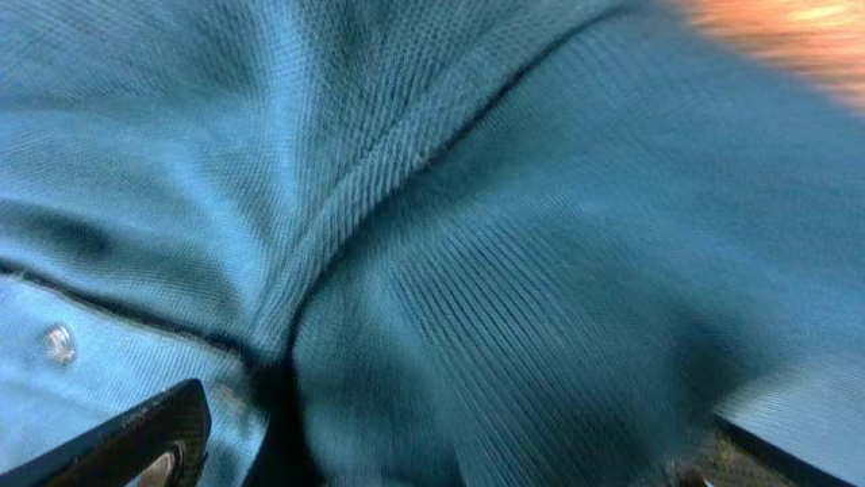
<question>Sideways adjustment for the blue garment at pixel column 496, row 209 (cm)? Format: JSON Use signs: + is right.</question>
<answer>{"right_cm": 1.4}</answer>
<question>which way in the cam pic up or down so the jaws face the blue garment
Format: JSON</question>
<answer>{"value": "up"}</answer>
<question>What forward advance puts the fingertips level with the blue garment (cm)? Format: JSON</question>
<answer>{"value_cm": 1.4}</answer>
